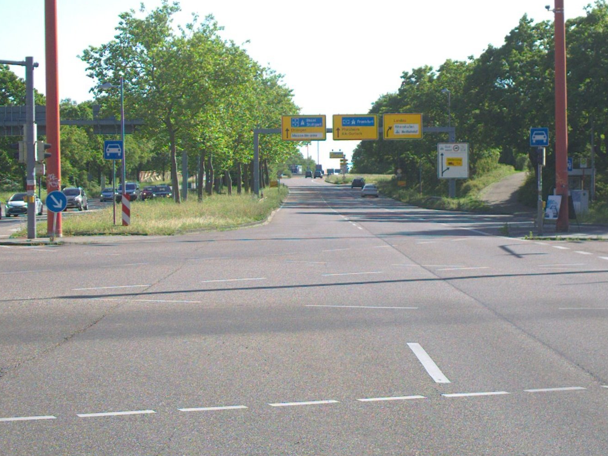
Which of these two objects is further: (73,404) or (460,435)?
(73,404)

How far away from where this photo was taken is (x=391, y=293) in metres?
22.6

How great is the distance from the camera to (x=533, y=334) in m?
16.8

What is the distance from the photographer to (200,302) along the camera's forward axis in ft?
67.5

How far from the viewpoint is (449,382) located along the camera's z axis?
41.5 feet

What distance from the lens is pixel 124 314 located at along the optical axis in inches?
742

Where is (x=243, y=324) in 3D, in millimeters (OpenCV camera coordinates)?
(-682, 1077, 17592)

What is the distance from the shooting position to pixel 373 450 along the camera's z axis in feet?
31.5

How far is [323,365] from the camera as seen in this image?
13.8m

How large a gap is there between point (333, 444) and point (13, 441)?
2020mm

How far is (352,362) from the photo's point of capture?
1403cm

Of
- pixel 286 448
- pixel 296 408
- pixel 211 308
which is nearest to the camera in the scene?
pixel 286 448

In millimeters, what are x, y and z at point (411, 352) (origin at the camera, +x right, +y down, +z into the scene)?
(1018, 1174, 14992)

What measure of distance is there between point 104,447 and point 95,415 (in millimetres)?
1350

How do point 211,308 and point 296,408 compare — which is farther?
point 211,308

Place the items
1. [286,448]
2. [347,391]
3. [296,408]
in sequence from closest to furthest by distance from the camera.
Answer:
[286,448], [296,408], [347,391]

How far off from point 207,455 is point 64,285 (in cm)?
1546

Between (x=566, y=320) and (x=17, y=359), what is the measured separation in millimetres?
7107

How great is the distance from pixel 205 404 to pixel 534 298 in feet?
35.3

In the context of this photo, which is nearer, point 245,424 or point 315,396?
point 245,424

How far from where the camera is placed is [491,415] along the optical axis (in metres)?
11.0

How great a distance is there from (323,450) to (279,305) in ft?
35.5

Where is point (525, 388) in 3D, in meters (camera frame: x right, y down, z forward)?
(1.74, 1.26, 12.45)
